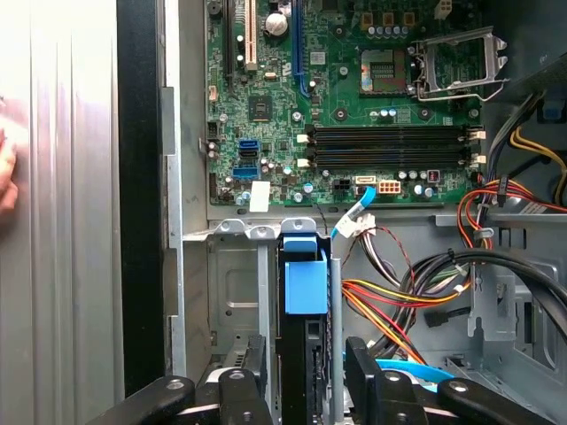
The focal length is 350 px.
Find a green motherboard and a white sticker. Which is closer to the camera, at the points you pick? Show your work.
Green motherboard: at (315, 112), depth ≈ 30.9 cm
White sticker: at (260, 188), depth ≈ 25.7 cm
Depths: 25.7 < 30.9
Closer: white sticker
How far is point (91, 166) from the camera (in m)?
0.336
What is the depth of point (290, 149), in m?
0.311
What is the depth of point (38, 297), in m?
0.337
